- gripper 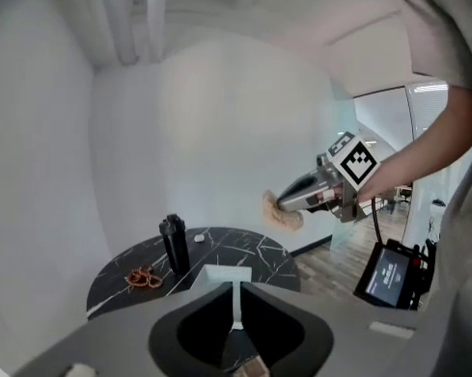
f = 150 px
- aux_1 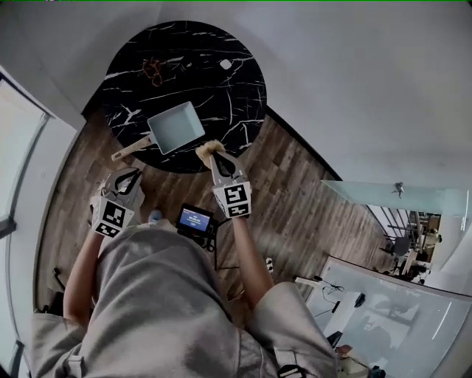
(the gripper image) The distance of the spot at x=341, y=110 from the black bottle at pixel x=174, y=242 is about 2320mm.
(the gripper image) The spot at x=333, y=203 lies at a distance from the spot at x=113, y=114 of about 1265mm.
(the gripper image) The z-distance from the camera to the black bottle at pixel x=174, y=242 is 424mm.
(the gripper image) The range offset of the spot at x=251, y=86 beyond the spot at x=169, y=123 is 205mm.
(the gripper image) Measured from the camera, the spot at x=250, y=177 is 1203mm away.
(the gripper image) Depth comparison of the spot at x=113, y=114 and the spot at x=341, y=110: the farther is the spot at x=341, y=110.
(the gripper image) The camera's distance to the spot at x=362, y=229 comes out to 1925mm.
